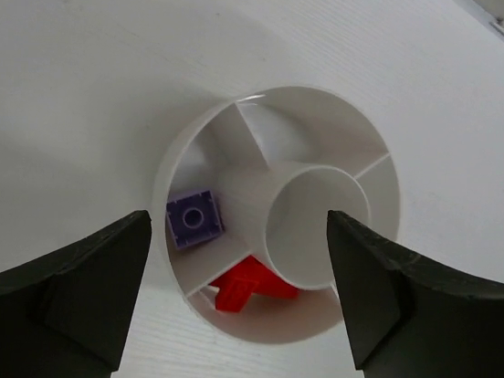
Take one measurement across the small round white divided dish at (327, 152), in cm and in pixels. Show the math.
Real size ≈ 14.4 cm
Opposite edges: (201, 316), (342, 100)
Apparent size = √((342 - 201)² + (316 - 100)²) = 258 px
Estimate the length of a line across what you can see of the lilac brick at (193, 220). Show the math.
Real size ≈ 3.2 cm
Opposite edges: (185, 195), (201, 242)
Apparent size = √((201 - 185)² + (242 - 195)²) = 50 px
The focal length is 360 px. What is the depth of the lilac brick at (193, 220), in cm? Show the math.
Depth = focal length · real size / apparent size = 360 · 3.2 / 50 = 23.0 cm
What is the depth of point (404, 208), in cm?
34.8
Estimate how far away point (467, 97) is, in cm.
36.7
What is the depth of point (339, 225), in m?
0.131
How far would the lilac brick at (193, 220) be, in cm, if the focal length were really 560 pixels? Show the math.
Depth = focal length · real size / apparent size = 560 · 3.2 / 50 = 35.8 cm
